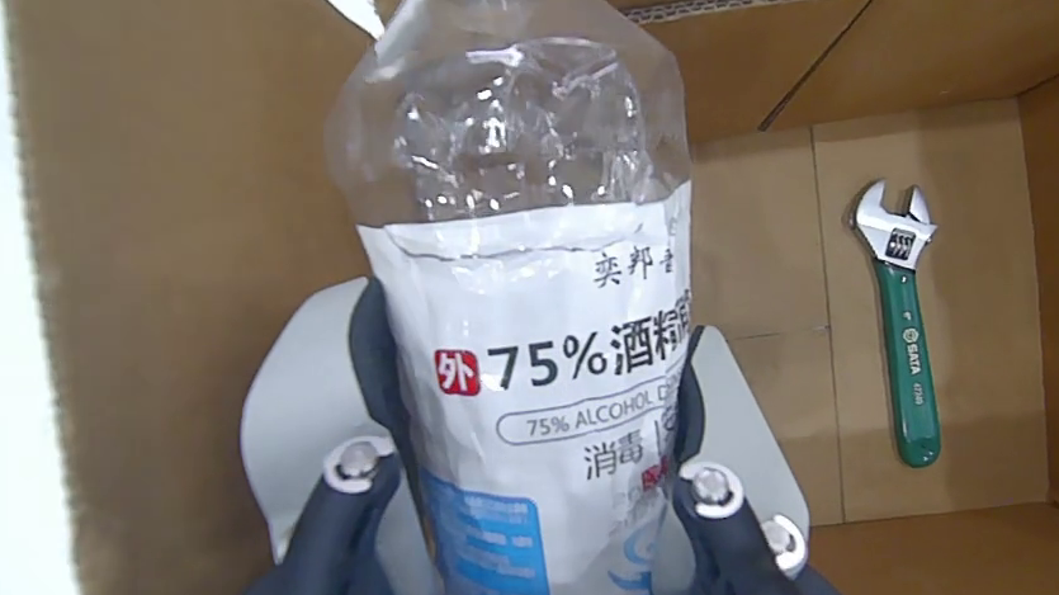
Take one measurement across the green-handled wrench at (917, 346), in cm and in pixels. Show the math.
Physical size ≈ 15.1 cm
Edge pixels: (883, 181), (940, 454)
Apparent size = √((940 - 883)² + (454 - 181)²) = 279 px
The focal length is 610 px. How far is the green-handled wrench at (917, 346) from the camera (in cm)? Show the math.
Distance = focal length · physical size / apparent size = 610 · 15.1 / 279 = 33.0 cm
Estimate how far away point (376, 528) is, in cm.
8.3
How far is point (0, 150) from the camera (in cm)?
36.6
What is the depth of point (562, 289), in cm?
9.4
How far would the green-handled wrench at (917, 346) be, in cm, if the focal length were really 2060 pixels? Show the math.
Distance = focal length · physical size / apparent size = 2060 · 15.1 / 279 = 111.5 cm
